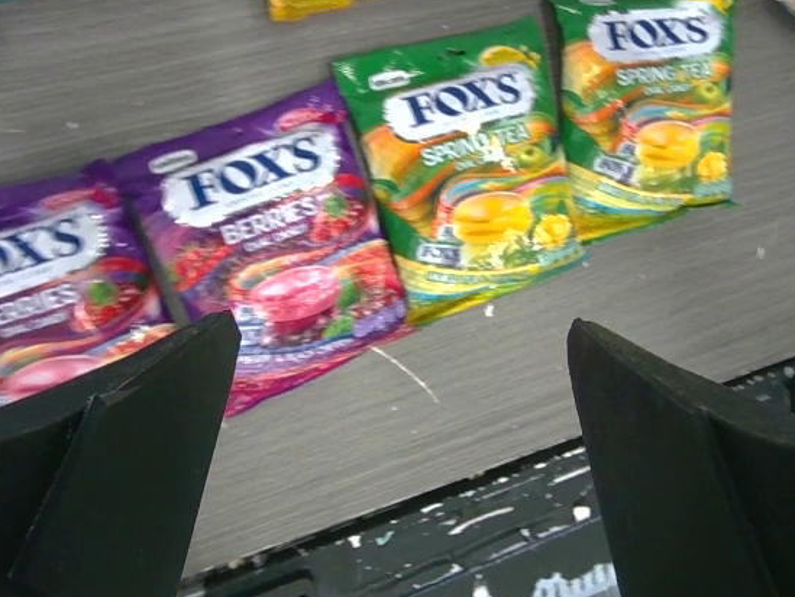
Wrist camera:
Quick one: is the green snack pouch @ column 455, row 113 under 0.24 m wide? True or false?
true

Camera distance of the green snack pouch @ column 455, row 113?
about 0.340 m

